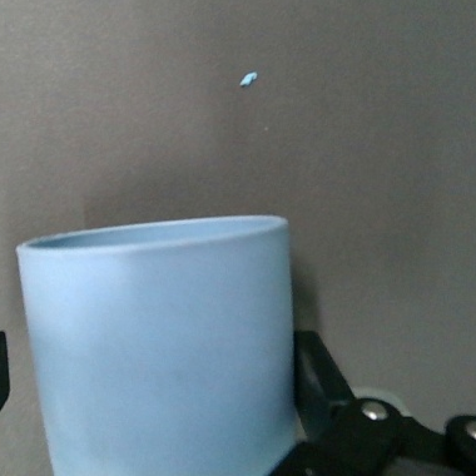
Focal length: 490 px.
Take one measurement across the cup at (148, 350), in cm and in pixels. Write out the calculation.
True size: about 7.0 cm
Edges: (33, 356), (292, 343)
Size in pixels = sqrt((292 - 33)^2 + (356 - 343)^2) = 259 px
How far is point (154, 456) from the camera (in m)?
0.112
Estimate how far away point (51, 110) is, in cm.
19.0
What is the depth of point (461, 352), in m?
0.175
